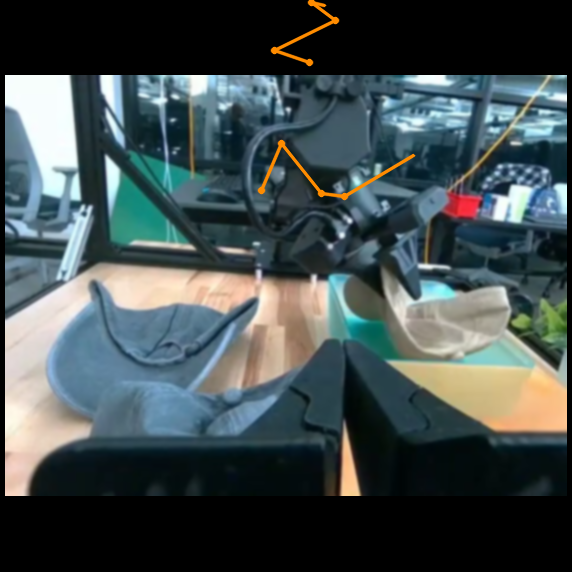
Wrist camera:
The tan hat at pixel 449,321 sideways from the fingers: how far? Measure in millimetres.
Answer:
right 128 millimeters
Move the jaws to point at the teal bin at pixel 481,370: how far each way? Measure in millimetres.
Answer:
right 148 millimeters and down 137 millimeters
